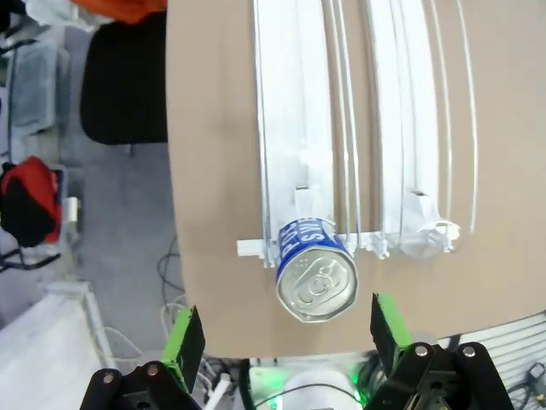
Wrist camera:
Locate the blue can and estimate the distance from the camera (cm). Answer: (315, 278), 19 centimeters
Quick one: depth of the spot at pixel (190, 250)? No need to be exact. Answer: About 33 centimeters.
How far would I have to move to get from the spot at pixel (426, 75) to the spot at pixel (94, 100) in a straight line? No need to be exact. Answer: About 85 centimeters.
